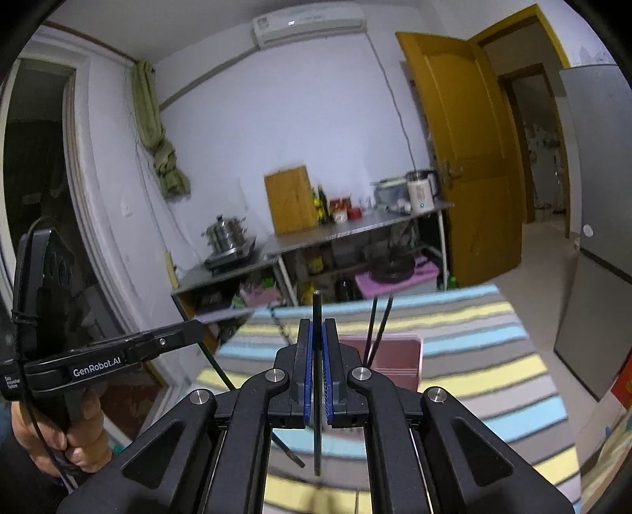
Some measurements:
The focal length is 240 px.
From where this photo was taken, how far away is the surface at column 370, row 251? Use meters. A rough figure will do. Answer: Approx. 1.69 meters
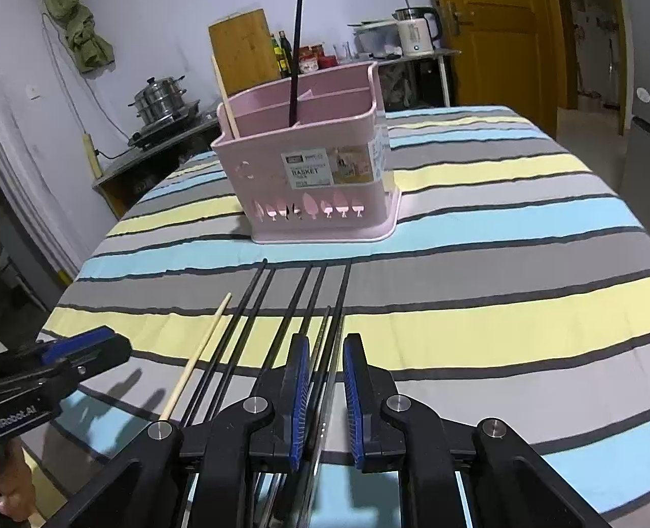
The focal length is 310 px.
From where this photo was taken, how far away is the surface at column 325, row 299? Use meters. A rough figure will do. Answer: Approx. 0.23 meters
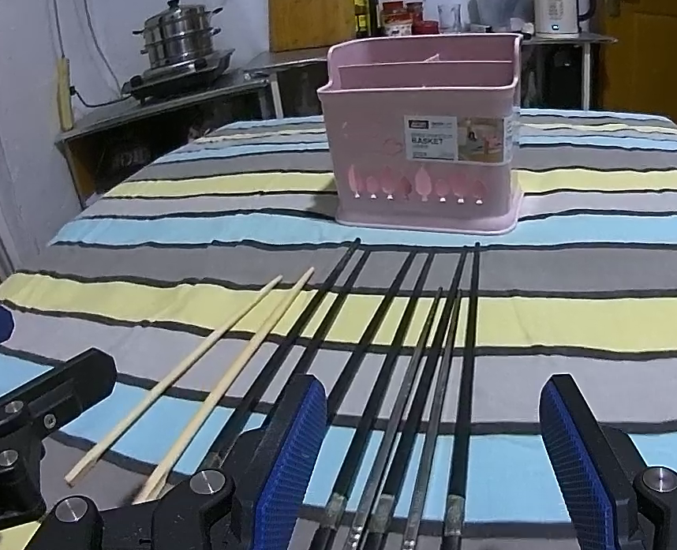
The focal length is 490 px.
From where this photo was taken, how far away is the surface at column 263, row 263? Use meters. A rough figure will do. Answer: Approx. 0.36 meters
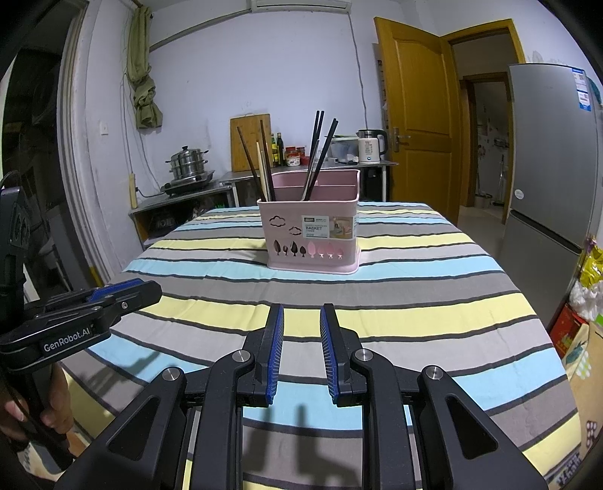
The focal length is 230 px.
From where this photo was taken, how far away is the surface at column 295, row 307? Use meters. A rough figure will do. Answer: Approx. 0.28 meters
